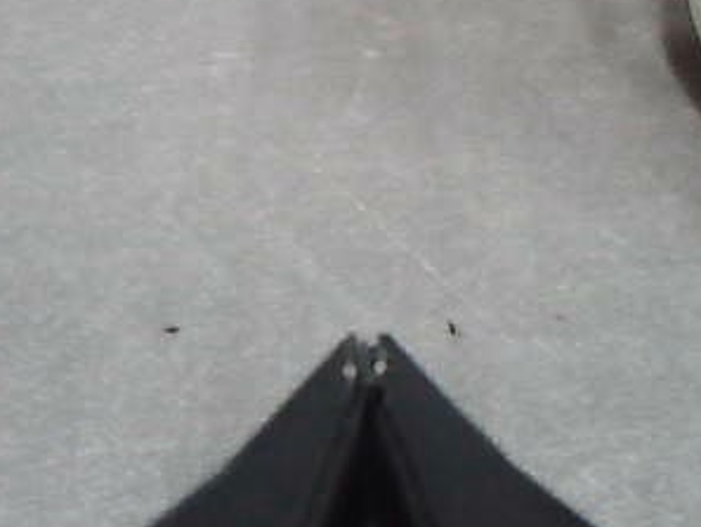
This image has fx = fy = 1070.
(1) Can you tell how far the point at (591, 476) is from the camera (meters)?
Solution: ~0.246 m.
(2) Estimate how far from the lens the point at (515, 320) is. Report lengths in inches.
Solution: ~11.0 in.
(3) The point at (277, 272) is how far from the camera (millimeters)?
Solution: ~294 mm.
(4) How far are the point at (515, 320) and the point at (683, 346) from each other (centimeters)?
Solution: ~4.2 cm.
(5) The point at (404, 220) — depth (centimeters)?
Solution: ~31.0 cm.
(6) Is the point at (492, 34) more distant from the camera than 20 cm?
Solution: Yep.
